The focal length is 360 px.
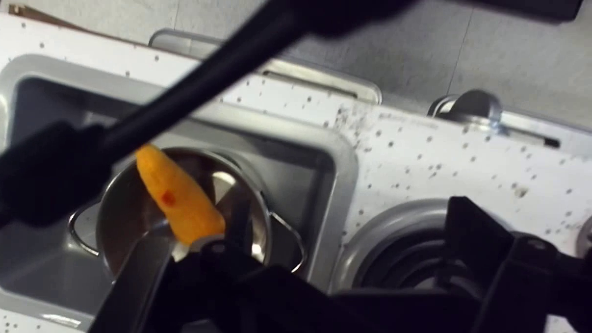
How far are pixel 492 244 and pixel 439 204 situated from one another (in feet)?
0.372

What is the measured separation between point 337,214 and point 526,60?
71.6cm

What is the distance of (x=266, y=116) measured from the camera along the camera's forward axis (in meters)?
0.230

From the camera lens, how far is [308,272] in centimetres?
24.7

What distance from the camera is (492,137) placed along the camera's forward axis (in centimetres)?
22.3

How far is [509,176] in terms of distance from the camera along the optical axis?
22.6 cm

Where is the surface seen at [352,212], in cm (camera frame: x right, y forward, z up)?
(3.7, 23.9, -3.0)

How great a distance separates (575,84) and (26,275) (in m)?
0.938

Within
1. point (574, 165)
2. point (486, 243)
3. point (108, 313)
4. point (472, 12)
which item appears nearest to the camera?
point (108, 313)

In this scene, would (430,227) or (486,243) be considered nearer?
(486,243)

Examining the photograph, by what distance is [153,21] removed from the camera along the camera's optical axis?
0.784 metres

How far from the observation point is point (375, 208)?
23.8cm

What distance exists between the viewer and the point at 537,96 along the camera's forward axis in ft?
2.449

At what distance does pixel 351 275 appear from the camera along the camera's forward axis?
0.240 metres

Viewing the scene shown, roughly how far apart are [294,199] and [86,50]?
172 millimetres

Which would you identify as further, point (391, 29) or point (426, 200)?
point (391, 29)

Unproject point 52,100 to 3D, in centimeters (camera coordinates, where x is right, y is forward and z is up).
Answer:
(-17.9, 26.3, 4.8)

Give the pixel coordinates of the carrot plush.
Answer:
[181,203]
